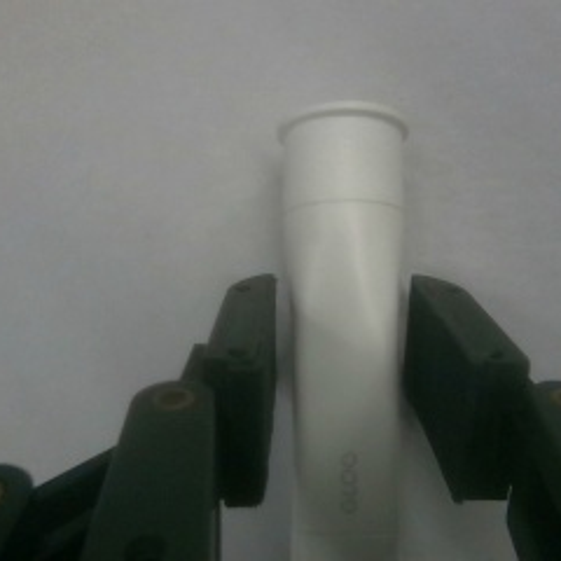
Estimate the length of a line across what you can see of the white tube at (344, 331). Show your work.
Physical size ≈ 1.9 cm
Edge pixels: (293, 331), (400, 331)
Apparent size = 400 − 293 = 107 px
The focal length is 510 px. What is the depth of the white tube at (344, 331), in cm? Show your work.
Distance = focal length × physical size ÷ apparent size = 510 × 1.9 ÷ 107 = 9.1 cm
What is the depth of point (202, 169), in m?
0.121
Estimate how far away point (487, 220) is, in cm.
11.4
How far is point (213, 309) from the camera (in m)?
0.116
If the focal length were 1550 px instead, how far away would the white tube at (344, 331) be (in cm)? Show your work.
Distance = focal length × physical size ÷ apparent size = 1550 × 1.9 ÷ 107 = 27.5 cm
